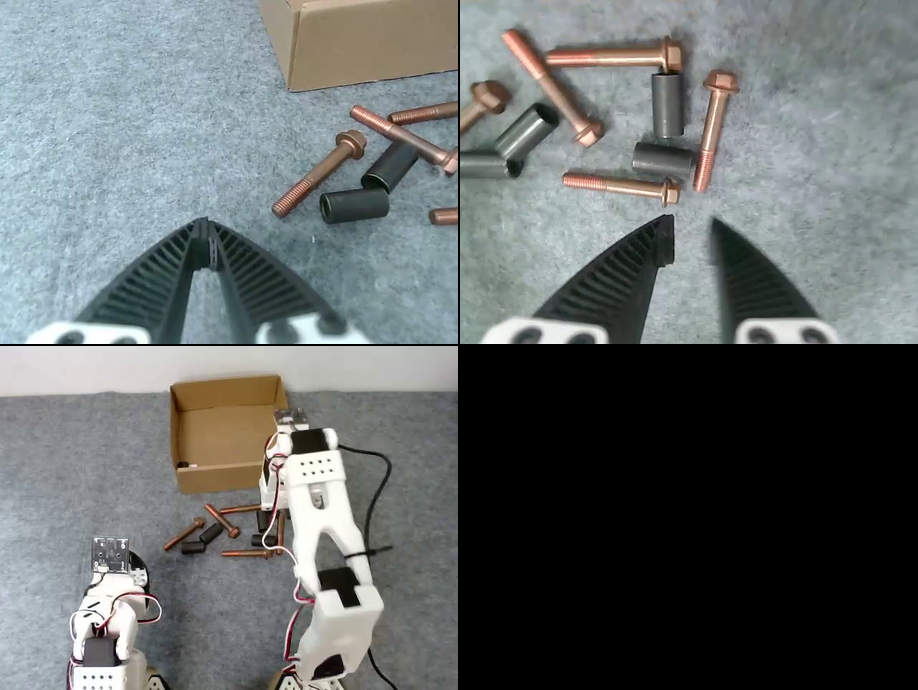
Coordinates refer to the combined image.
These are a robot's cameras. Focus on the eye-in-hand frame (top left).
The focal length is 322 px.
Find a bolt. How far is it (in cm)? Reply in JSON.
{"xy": [322, 174], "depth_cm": 19.8}
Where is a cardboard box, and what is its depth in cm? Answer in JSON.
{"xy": [372, 42], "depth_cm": 21.4}
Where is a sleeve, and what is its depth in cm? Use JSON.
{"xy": [354, 206], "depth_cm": 17.8}
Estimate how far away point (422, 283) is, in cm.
17.0
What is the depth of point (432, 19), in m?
0.203
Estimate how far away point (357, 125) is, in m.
0.226
